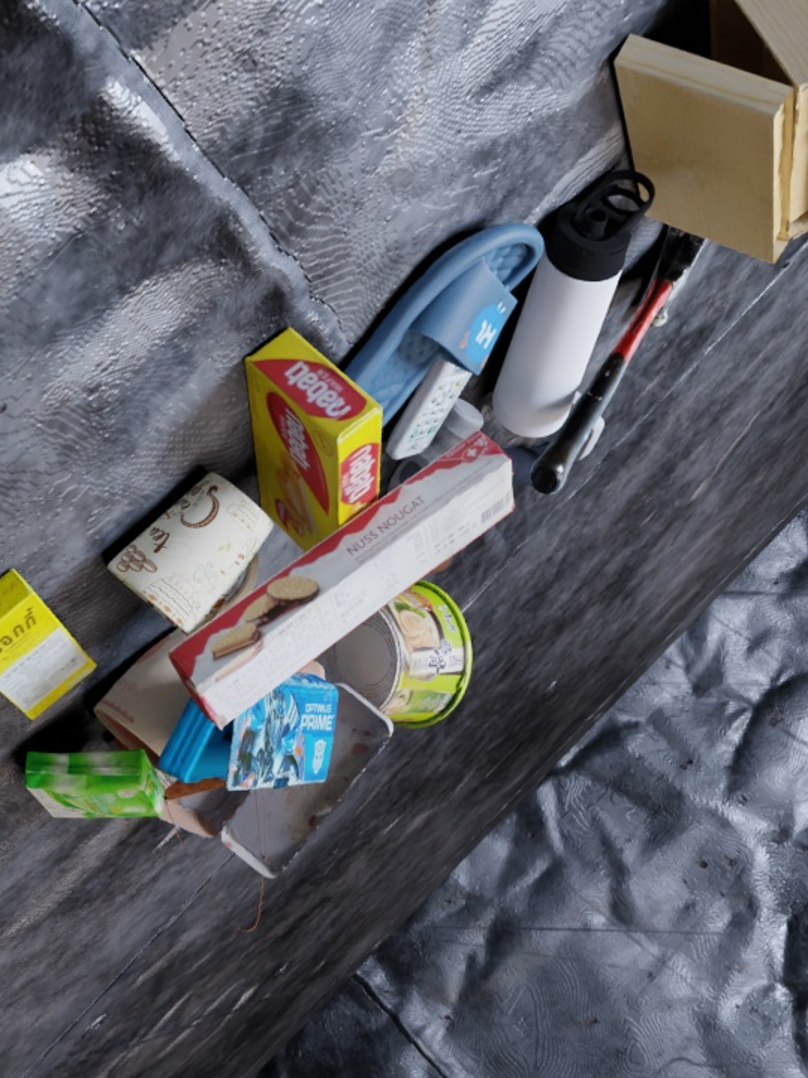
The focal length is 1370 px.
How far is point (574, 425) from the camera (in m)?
1.33
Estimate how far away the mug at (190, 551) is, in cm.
97.0
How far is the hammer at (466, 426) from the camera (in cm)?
131.8
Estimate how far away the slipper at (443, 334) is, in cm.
100.6
